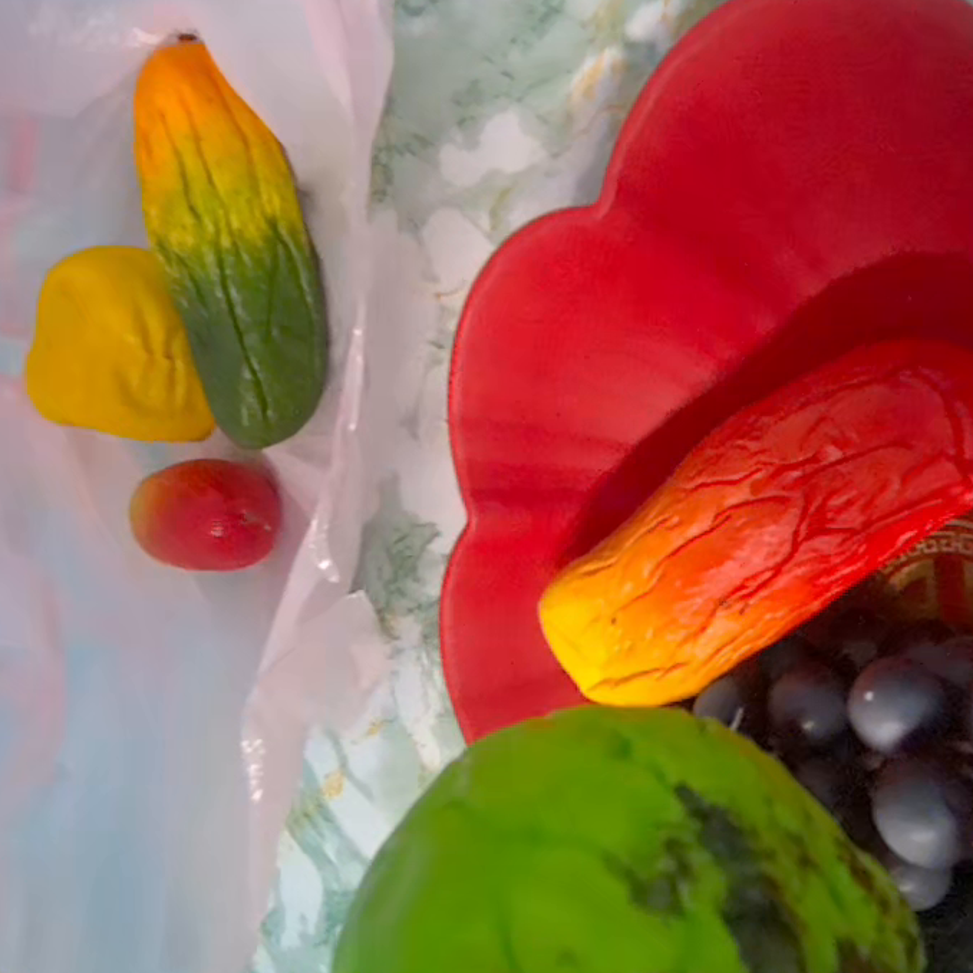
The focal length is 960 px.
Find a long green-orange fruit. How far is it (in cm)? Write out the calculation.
Pixel: (221, 205)
Edges: (161, 261), (304, 219)
Size in the image = sqrt((304 - 161)^2 + (261 - 219)^2) = 149 px
True size ≈ 5.0 cm
Depth = focal length * true size / size in the image = 960 * 5.0 / 149 = 32.2 cm
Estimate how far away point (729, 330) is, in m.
0.217
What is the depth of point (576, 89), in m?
0.253
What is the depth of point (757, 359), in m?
0.221
